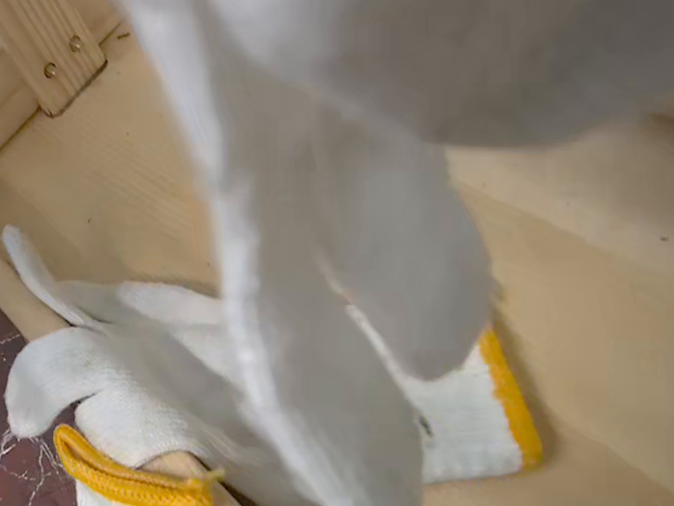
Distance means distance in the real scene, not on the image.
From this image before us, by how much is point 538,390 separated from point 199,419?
115 millimetres

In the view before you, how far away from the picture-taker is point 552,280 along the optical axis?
0.27 metres

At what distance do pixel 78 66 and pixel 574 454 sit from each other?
312 millimetres

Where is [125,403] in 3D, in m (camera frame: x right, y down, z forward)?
(-0.071, 0.048, 0.204)

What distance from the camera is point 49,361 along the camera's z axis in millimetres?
217

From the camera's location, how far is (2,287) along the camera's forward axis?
245mm

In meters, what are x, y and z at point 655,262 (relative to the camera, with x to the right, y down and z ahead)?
(0.101, 0.006, 0.264)

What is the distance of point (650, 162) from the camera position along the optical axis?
0.936 ft

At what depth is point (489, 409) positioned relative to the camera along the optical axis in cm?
23.2

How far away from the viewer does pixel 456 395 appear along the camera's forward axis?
236 mm

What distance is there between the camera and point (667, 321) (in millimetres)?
252

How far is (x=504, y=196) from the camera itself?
28.7 cm

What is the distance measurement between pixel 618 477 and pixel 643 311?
5.5 cm

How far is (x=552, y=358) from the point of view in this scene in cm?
25.0

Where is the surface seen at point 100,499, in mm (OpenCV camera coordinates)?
(-79, 79, 198)
